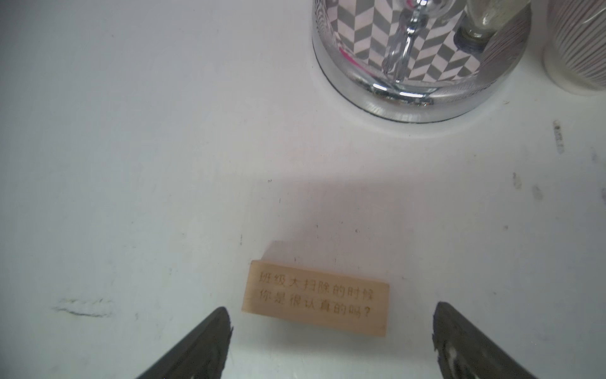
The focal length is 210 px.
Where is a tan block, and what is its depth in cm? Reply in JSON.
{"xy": [316, 299], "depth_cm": 10.7}
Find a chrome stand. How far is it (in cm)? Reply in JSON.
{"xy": [417, 92], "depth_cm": 13.0}
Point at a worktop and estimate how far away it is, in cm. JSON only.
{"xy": [131, 165], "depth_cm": 14.8}
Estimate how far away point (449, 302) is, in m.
0.119
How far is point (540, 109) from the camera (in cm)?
14.1
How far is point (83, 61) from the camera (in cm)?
17.1
